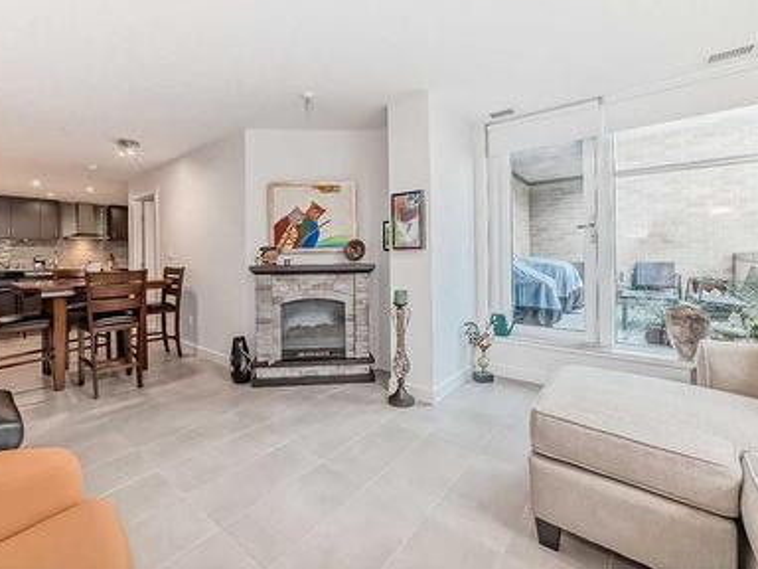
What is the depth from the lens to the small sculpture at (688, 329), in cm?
246.5
